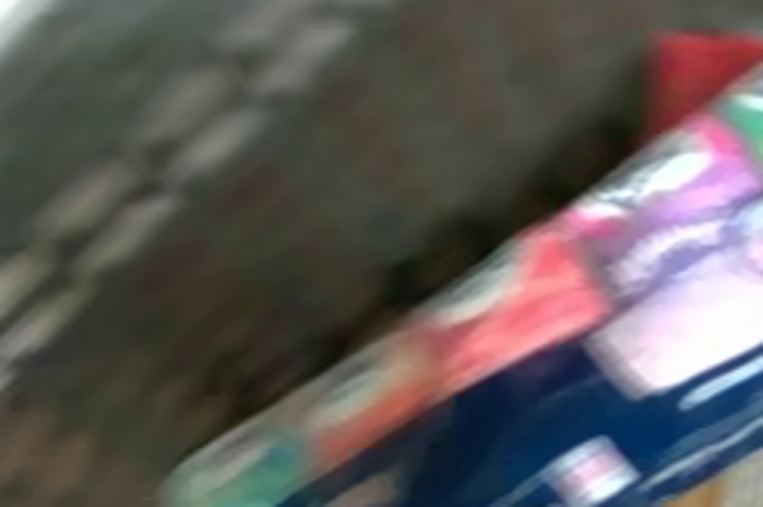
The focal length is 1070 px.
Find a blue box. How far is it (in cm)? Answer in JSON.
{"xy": [633, 348], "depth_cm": 29.8}
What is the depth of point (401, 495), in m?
0.322
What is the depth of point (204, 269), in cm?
34.2
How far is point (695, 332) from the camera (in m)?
0.290
